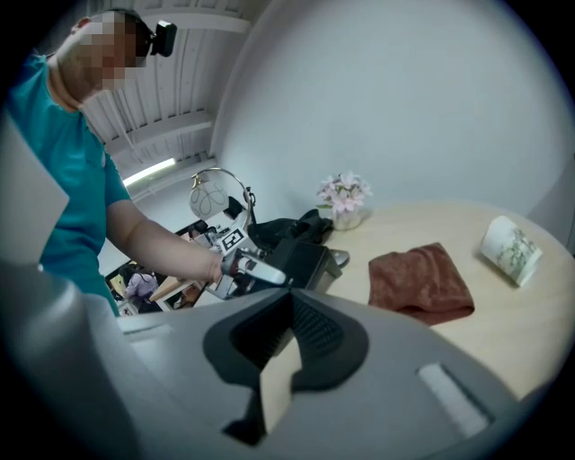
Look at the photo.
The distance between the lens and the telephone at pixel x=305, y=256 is 0.23 m.
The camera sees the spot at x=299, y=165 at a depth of 1.23 m.
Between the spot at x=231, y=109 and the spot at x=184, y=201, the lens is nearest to the spot at x=231, y=109.
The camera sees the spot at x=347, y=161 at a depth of 0.90 m.
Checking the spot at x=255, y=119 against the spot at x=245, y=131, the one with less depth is the spot at x=255, y=119.
